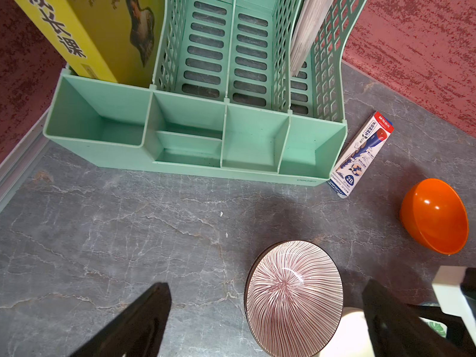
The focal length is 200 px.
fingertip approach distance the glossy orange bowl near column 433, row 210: 9.2 in
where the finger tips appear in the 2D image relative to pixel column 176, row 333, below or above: above
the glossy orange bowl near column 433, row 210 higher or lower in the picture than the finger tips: higher
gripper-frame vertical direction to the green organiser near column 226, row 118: up
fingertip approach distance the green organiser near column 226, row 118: 7.9 in
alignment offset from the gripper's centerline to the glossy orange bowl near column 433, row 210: right 11.9 in, down 4.9 in
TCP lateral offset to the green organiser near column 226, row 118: left 2.0 in
